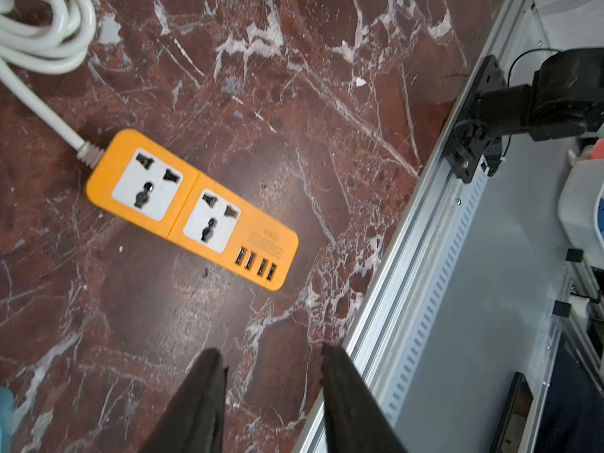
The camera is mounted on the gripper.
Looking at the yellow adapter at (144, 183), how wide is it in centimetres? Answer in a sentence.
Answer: The physical width of the yellow adapter at (144, 183) comes out to 4.8 cm.
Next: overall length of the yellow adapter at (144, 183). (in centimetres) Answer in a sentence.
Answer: At its longest, the yellow adapter at (144, 183) measures roughly 15.7 cm.
